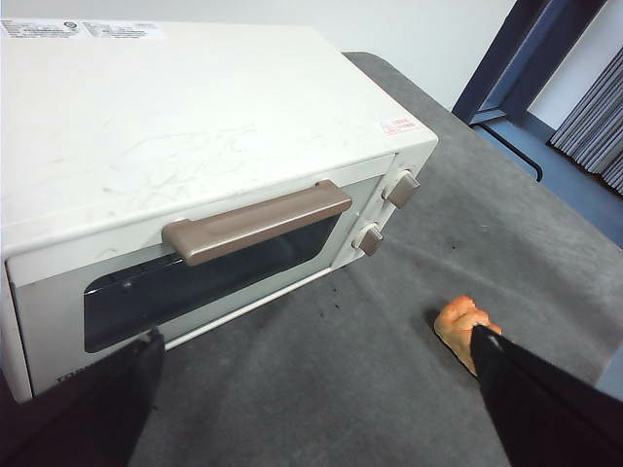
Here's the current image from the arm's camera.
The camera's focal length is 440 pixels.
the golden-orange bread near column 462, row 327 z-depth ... 49.7 centimetres.
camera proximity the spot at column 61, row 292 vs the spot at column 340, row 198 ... The spot at column 61, row 292.
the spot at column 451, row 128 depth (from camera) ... 95.4 centimetres.
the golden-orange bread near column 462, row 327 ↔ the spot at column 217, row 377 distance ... 27.2 centimetres.
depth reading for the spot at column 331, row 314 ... 49.1 centimetres.
